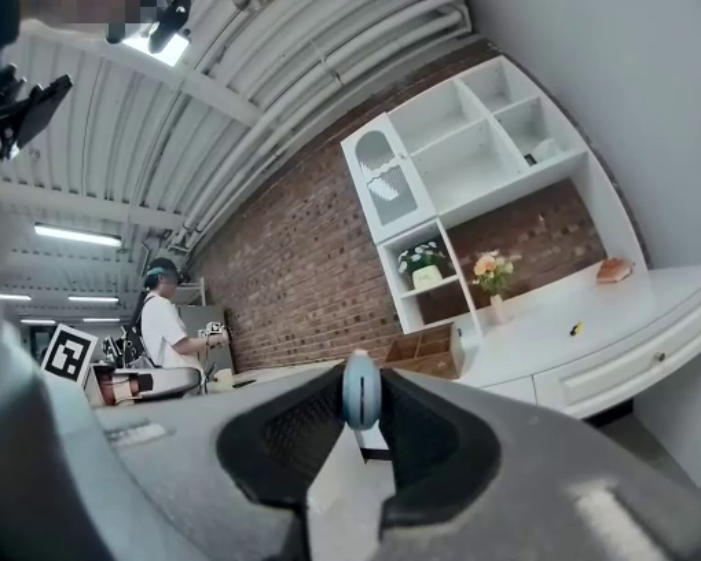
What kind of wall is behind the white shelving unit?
The wall behind the shelving unit is made of reddish-brown brick.
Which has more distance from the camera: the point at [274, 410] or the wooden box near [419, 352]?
The wooden box near [419, 352]
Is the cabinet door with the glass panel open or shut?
The glass-panelled cabinet door looks shut.
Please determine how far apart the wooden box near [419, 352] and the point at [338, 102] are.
About 70.2 in
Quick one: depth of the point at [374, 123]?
About 36.0 in
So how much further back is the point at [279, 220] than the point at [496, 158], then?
About 39.5 in
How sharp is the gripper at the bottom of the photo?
Somewhat blurry and soft
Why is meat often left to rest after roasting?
So it keeps more of its juices
